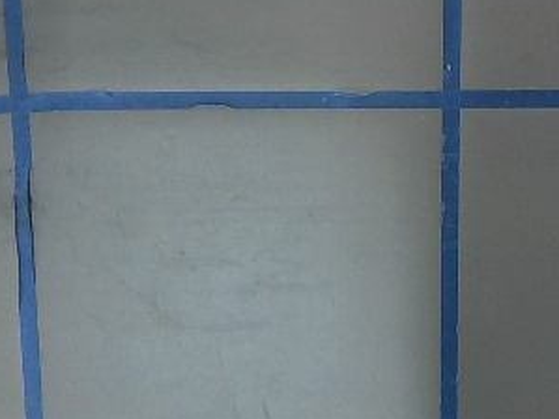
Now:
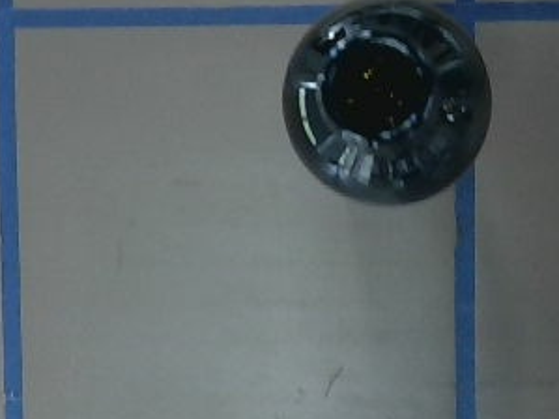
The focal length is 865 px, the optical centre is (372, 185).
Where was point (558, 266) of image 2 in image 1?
out of view
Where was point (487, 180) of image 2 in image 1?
out of view
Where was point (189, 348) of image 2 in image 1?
out of view
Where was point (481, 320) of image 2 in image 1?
out of view
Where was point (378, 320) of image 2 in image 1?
out of view
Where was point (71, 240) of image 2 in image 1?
out of view
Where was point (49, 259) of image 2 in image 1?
out of view
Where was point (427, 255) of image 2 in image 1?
out of view
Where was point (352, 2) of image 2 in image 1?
out of view
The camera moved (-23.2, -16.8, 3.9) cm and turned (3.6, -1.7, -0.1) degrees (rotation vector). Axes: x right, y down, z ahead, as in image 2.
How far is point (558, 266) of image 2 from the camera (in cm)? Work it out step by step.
Same point in image 1: out of view, so can't triangulate
Estimated depth: about 44.3 cm
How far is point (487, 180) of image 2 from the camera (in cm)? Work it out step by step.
Same point in image 1: out of view, so can't triangulate
Estimated depth: about 44.3 cm
